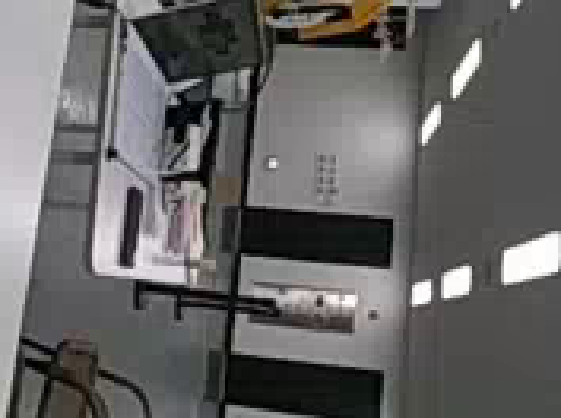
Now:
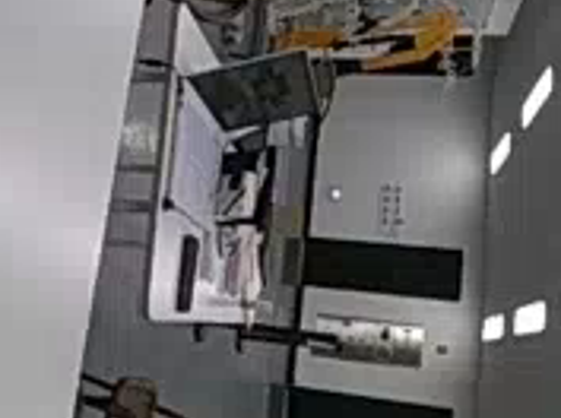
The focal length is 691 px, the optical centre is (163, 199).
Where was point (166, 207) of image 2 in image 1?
[110, 157]
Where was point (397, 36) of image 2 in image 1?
[334, 5]
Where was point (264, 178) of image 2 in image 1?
[209, 132]
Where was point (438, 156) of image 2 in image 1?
[372, 127]
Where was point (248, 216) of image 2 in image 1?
[193, 171]
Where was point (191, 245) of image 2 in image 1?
[136, 197]
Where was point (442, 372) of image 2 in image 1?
[373, 336]
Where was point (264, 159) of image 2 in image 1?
[208, 112]
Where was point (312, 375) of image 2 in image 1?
[249, 340]
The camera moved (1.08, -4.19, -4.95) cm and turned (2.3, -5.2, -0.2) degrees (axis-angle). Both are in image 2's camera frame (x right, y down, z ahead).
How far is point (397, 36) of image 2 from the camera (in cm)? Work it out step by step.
In image 1: (334, 5)
Lens distortion: small
Without the rotation = (334, 5) rotated by (-2.3, 5.2, 0.2) degrees = (401, 31)
Shift in y = 31 − 36 = -5 px, too small to triangulate
Estimated depth ≈ 612.3 cm
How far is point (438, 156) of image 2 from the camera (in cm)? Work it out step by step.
In image 1: (372, 127)
Lens distortion: small
Without the rotation = (372, 127) rotated by (-2.3, 5.2, 0.2) degrees = (442, 154)
Shift in x = 442 − 438 = 4 px, too small to triangulate
Estimated depth ≈ 868.3 cm
